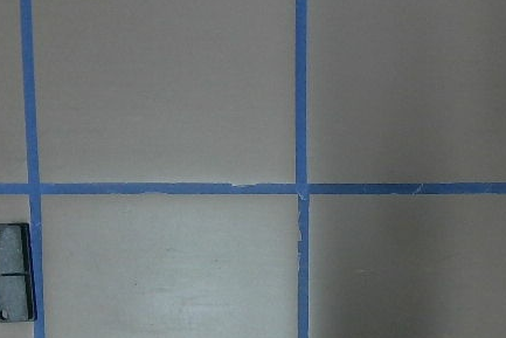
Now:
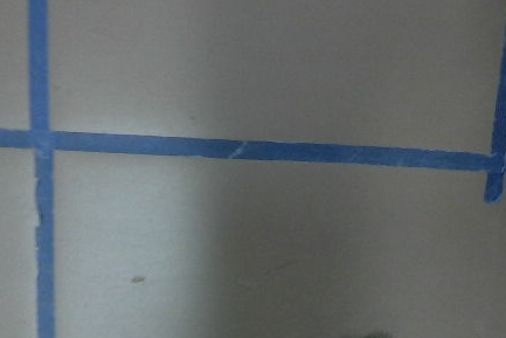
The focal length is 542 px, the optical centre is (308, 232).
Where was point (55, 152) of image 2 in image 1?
[310, 196]
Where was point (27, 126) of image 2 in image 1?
[293, 181]
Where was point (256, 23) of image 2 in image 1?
[428, 116]
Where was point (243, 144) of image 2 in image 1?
[421, 185]
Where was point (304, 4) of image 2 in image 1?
[455, 104]
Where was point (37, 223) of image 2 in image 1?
[300, 239]
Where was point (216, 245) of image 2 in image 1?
[406, 246]
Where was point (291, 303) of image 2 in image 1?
[452, 281]
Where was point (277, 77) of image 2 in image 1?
[440, 146]
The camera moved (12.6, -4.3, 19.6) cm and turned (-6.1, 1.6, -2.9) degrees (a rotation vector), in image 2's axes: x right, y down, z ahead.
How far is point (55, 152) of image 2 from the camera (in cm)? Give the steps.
In image 1: (310, 196)
Lens distortion: small
Corrected for the turn = (310, 196) rotated by (6.1, -1.6, 2.9) degrees = (298, 137)
Disparity in x = 298 - 55 = 243 px
Pixels from centre = 298 - 308 = -10 px
Depth = (focal length × move right - pixels from centre × move ahead) / disparity = (542 × 12.6 - (-10) × 19.6) / 243 = (6829.2 - (-196)) / 243 = 7025.2 / 243 = 28.9 cm
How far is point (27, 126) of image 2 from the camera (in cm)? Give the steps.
In image 1: (293, 181)
Lens distortion: small
Corrected for the turn = (293, 181) rotated by (6.1, -1.6, 2.9) degrees = (282, 121)
Disparity in x = 282 - 27 = 255 px
Pixels from centre = 282 - 308 = -26 px
Depth = (focal length × move right - pixels from centre × move ahead) / disparity = (542 × 12.6 - (-26) × 19.6) / 255 = (6829.2 - (-509.6)) / 255 = 7338.8 / 255 = 28.8 cm
